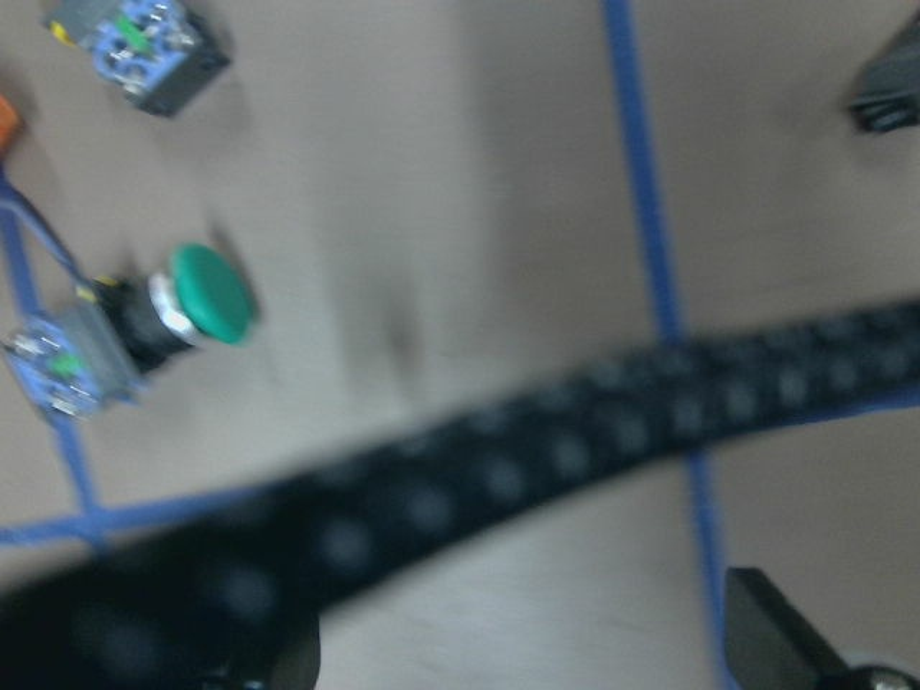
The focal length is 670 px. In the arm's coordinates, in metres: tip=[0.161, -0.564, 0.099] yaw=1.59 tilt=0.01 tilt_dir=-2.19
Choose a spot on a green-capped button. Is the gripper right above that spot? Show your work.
Green-capped button: at (212, 293)
Where the gripper would land: (500, 464)
Offset right in the image ≈ -0.102 m
Offset up in the image ≈ 0.070 m
Image right, in the arm's axes = (cos(yaw), sin(yaw)) = (cos(1.59), sin(1.59)) = (-0.019, 1.000)
Image up, in the arm's axes = (-sin(yaw), cos(yaw)) = (-1.000, -0.019)
Move = offset right × image right + offset up × image up = -0.102 × (-0.019, 1.000) + 0.070 × (-1.000, -0.019) = (-0.068, -0.103) m
Goal = tip + move = (0.161, -0.564) + (-0.068, -0.103) = (0.093, -0.667) m
Length of the move = √((-0.068)² + (-0.103)²) = 0.123 m
Lined up (within 0.02 m)? 0.123 ≥ 0.02, so no
